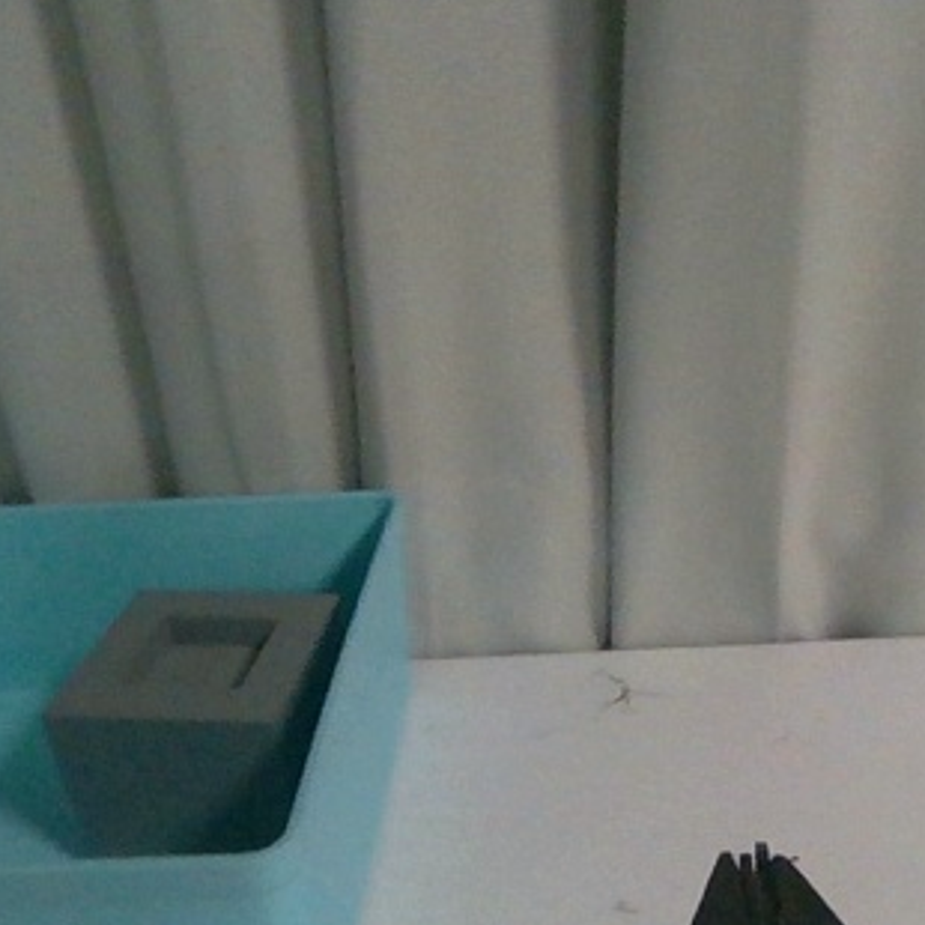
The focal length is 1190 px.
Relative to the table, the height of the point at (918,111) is 10.2in.
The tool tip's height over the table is 10.8in.
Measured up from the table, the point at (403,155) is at 9.9in.
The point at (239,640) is 3.1in above the table.
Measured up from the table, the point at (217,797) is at 2.0in.
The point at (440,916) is 0.0in above the table.
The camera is 13.8in above the table.
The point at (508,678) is 0.0in above the table.
